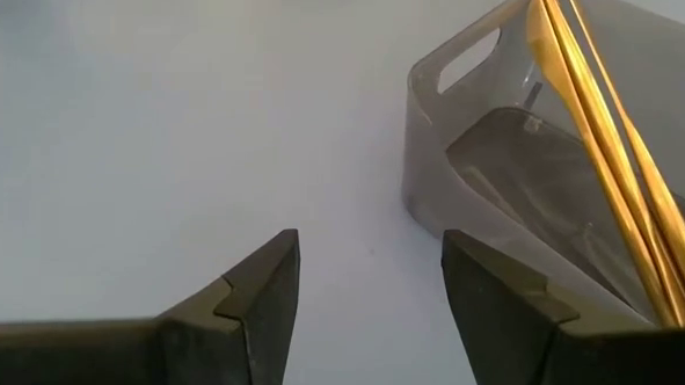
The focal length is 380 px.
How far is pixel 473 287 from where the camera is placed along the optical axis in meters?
0.090

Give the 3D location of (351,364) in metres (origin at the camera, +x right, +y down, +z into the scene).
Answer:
(0.004, 0.078, 0.171)

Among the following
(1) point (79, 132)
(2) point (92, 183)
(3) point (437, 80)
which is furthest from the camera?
(1) point (79, 132)

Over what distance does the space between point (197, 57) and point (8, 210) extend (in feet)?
0.546

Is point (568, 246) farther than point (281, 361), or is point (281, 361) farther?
point (568, 246)

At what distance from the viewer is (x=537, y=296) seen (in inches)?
2.71

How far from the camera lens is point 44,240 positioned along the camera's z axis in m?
0.210

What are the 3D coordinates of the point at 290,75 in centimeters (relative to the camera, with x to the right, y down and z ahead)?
(-4.0, -8.8, 28.4)

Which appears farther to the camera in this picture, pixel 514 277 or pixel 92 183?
pixel 92 183

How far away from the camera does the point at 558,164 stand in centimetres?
23.2

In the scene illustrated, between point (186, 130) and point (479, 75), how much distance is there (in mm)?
190

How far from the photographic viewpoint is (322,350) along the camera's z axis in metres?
0.174

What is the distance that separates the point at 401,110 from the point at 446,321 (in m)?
0.143

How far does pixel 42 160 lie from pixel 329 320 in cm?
21.9

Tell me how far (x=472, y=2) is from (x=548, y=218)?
0.222m

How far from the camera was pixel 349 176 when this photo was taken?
230 mm

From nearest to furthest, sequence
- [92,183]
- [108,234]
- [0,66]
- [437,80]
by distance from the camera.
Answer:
[437,80]
[108,234]
[92,183]
[0,66]

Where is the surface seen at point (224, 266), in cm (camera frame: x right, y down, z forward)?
(-6.3, 3.9, 19.9)

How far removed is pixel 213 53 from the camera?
0.302 metres

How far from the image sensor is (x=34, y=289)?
0.195 metres

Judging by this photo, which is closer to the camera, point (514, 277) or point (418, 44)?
point (514, 277)

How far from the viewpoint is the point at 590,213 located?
0.211 meters

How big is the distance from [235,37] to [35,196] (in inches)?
7.37
